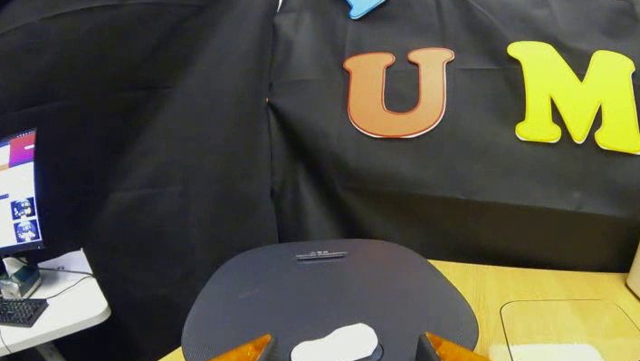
Query: depth of the spot at <317, 64>
Answer in a sentence.
Result: From the viewpoint of this photo, the spot at <317, 64> is 84.0 cm away.
Query: depth of the spot at <430, 258>
Answer in a sentence.
Result: From the viewpoint of this photo, the spot at <430, 258> is 66.5 cm away.
Query: depth of the spot at <363, 173>
Answer in a sentence.
Result: From the viewpoint of this photo, the spot at <363, 173> is 71.8 cm away.
Query: depth of the spot at <178, 107>
Answer in a sentence.
Result: From the viewpoint of this photo, the spot at <178, 107> is 77.5 cm away.
Query: depth of the spot at <422, 190>
Answer in a sentence.
Result: From the viewpoint of this photo, the spot at <422, 190> is 64.1 cm away.
Query: depth of the spot at <164, 217>
Answer in a sentence.
Result: From the viewpoint of this photo, the spot at <164, 217> is 77.0 cm away.
Query: The spot at <363, 173> to the spot at <178, 107>, how far? Answer in a sentence.
Result: The spot at <363, 173> and the spot at <178, 107> sit about 58.9 cm from each other.
